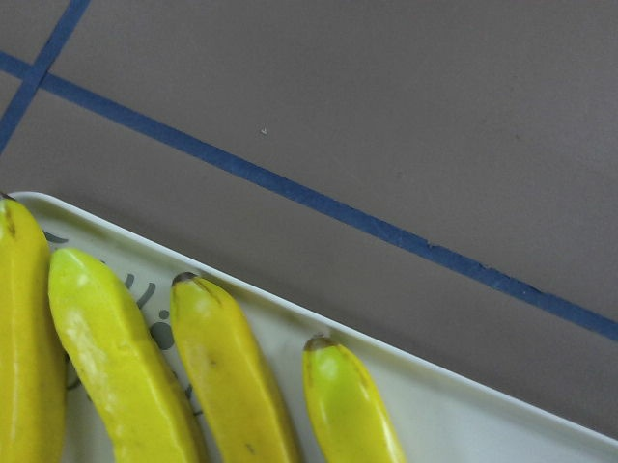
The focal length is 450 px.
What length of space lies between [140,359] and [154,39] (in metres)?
0.175

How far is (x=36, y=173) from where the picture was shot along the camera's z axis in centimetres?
23.9

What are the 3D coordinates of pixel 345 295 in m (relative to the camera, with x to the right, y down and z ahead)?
(0.019, 0.033, 0.237)

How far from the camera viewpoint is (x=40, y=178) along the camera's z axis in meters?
0.239

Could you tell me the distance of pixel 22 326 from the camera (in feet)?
0.635

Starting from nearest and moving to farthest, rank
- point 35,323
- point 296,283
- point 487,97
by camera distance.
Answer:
point 35,323 → point 296,283 → point 487,97

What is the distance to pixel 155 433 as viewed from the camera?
193 mm

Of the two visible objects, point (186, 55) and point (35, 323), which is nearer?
point (35, 323)

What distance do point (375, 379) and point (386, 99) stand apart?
6.01 inches

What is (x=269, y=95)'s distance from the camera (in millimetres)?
251

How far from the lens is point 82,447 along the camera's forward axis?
221mm

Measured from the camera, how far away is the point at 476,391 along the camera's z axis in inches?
8.91

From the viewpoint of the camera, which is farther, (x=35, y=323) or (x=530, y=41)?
(x=530, y=41)

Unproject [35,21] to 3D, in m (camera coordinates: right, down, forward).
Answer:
(-0.155, -0.120, 0.252)

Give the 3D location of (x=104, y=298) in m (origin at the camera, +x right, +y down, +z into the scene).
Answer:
(-0.092, 0.029, 0.202)

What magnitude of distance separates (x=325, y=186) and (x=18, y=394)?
0.562ft

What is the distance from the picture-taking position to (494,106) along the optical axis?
0.841ft

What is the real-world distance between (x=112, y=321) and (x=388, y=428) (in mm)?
132

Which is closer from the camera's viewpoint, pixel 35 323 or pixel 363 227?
pixel 35 323

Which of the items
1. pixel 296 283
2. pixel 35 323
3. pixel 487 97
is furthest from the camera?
pixel 487 97

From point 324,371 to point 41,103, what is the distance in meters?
0.208

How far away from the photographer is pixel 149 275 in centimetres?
23.3

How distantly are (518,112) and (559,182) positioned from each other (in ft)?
0.152
